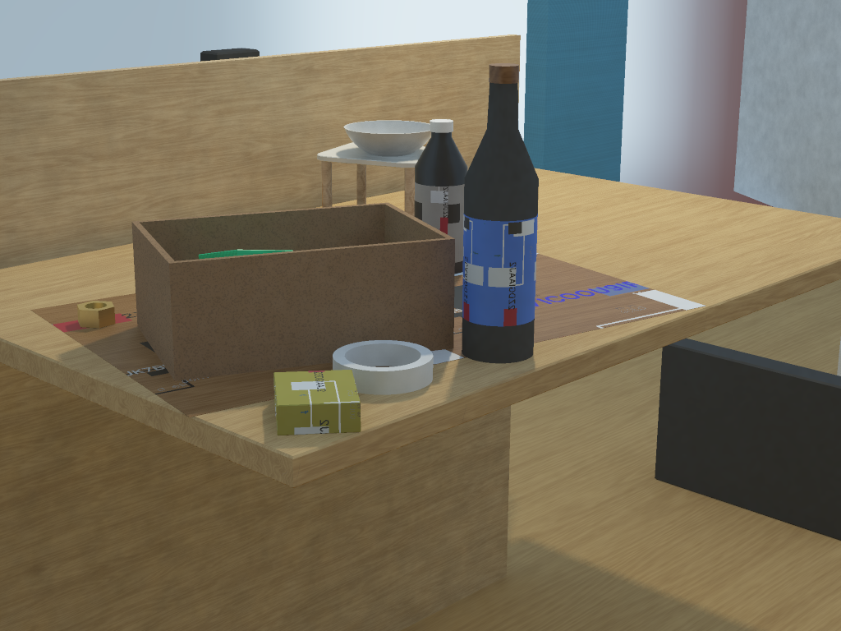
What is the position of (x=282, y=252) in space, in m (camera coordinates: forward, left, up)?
(1.353, 0.138, 0.063)

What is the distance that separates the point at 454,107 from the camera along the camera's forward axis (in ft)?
7.811

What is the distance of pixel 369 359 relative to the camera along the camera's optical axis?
4.546 feet

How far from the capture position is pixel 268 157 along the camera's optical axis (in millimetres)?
2095

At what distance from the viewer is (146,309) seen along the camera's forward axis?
4.767 feet

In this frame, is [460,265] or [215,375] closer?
[215,375]

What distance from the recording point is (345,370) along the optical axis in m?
1.286

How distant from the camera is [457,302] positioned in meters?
1.620

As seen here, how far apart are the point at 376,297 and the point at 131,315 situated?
0.329 metres

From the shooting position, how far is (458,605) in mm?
2660

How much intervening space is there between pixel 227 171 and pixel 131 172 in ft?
0.566

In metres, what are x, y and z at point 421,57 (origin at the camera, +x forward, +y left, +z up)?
(2.296, -0.002, 0.437)

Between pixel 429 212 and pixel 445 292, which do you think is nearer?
pixel 445 292

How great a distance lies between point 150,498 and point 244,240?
67.4cm

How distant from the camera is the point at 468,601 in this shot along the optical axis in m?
2.676

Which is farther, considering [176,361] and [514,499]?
[514,499]

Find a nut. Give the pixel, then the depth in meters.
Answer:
(96, 314), 1.507 meters

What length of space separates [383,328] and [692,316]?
0.398 metres
